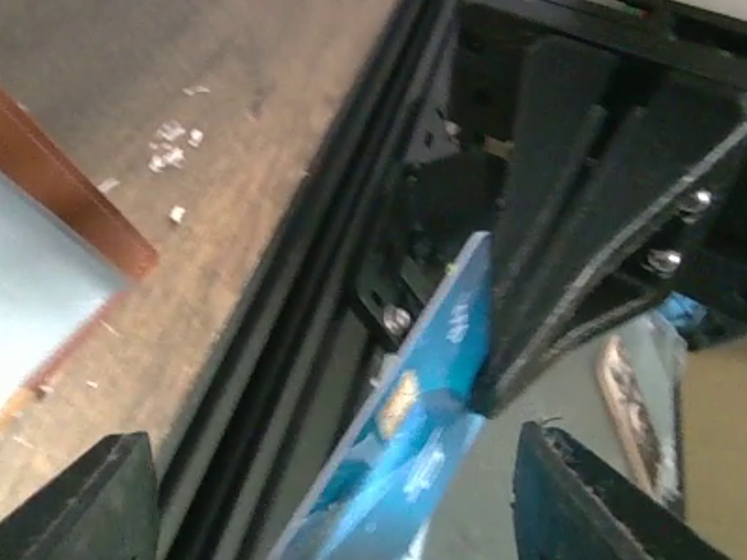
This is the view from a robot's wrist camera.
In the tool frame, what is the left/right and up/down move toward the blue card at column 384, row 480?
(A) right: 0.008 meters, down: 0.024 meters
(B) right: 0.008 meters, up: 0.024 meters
(A)
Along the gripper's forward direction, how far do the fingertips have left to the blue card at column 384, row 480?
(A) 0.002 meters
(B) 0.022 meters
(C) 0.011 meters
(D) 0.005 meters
(B)
